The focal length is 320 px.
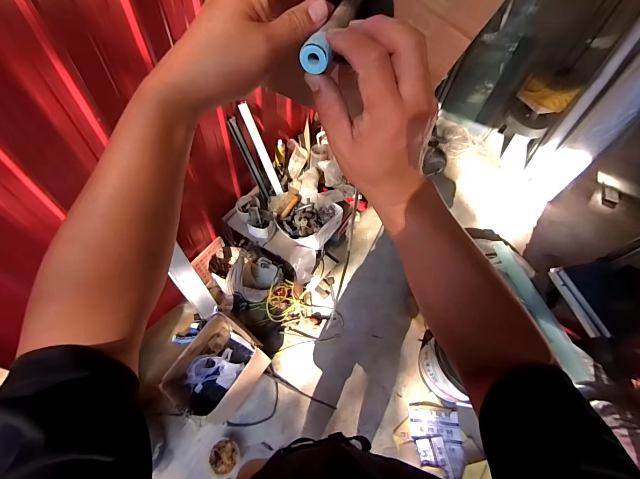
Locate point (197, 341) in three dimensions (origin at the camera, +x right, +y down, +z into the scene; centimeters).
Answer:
(-59.3, 48.9, 151.7)

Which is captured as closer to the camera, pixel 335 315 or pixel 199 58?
pixel 199 58

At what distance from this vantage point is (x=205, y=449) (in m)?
1.421

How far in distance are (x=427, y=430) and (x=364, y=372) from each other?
1.227ft

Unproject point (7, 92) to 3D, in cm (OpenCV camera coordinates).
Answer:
(-70.4, -33.2, 68.5)

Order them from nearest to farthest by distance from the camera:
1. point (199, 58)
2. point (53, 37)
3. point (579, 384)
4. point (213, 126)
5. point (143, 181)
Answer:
point (199, 58)
point (143, 181)
point (53, 37)
point (213, 126)
point (579, 384)

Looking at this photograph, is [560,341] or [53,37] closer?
[53,37]

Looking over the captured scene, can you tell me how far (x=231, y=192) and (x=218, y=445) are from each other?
116.0cm

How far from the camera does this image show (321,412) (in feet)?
5.117

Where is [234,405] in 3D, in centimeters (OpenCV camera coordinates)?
(-40.3, 77.8, 148.2)

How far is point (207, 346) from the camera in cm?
160.4

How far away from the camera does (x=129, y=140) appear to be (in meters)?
0.250

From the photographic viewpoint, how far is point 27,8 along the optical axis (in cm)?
65.5

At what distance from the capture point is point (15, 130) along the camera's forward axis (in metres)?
0.728

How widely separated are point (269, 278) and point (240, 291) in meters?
0.164

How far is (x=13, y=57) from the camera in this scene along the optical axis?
67.0cm

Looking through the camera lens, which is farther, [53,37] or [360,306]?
[360,306]

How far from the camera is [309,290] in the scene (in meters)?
1.823

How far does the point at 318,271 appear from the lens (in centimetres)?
187.1

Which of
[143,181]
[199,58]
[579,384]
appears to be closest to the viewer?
[199,58]

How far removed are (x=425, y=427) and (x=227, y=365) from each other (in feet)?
3.237

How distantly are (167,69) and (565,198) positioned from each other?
9.174 feet

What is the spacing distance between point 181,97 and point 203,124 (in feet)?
3.692
